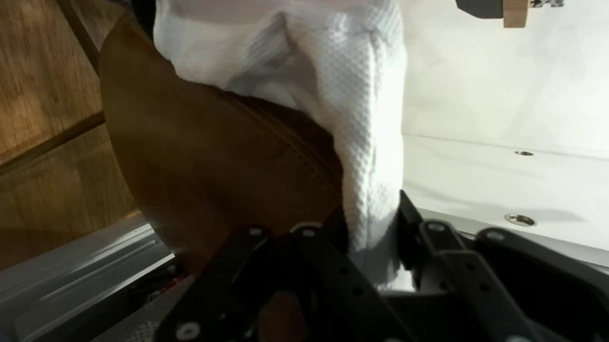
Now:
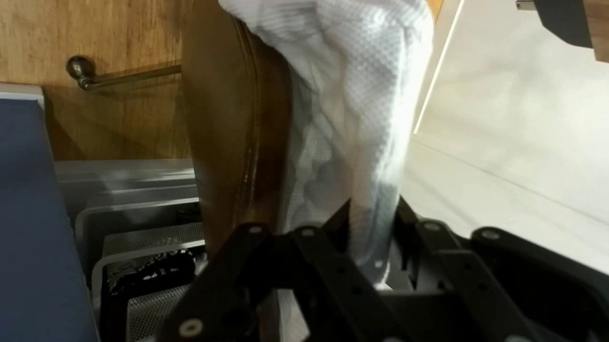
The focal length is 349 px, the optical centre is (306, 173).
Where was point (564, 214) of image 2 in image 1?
[474, 151]
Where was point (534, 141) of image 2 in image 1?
[430, 96]
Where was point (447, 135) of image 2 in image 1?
hidden
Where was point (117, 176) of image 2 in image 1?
[40, 279]
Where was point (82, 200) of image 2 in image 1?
[4, 328]
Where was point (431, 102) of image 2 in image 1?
hidden
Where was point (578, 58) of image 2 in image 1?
[443, 15]
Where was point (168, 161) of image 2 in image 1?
[92, 236]
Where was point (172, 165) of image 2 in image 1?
[101, 239]
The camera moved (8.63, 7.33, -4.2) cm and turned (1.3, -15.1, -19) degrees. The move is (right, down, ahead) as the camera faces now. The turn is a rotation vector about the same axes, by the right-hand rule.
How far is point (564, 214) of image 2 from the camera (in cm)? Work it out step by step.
Match in image 1: (474, 151)
Lens distortion: small
With the camera's turn undone = (474, 151) rotated by (-1.3, 15.1, 19) degrees = (602, 239)
Shift in x = 602 − 564 = 38 px
Pixels from centre = 602 − 306 = 296 px
Depth = (focal length × move right − pixels from centre × move ahead) ÷ shift = (349 × 8.63 − 296 × (-4.2)) ÷ 38 = (3011.87 − (-1243.2)) ÷ 38 = 4255.07 ÷ 38 = 112.0 cm
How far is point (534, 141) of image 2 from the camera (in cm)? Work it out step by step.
Match in image 1: (430, 96)
Lens distortion: small
With the camera's turn undone = (430, 96) rotated by (-1.3, 15.1, 19) degrees = (566, 161)
Shift in x = 566 − 534 = 32 px
Pixels from centre = 566 − 306 = 260 px
Depth = (focal length × move right − pixels from centre × move ahead) ÷ shift = (349 × 8.63 − 260 × (-4.2)) ÷ 32 = (3011.87 − (-1092)) ÷ 32 = 4103.87 ÷ 32 = 128.2 cm
